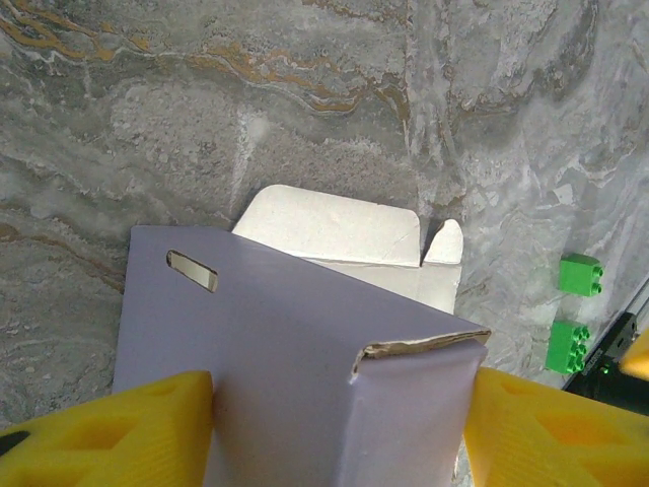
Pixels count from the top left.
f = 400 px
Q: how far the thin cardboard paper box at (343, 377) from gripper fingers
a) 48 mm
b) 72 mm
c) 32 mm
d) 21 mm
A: c
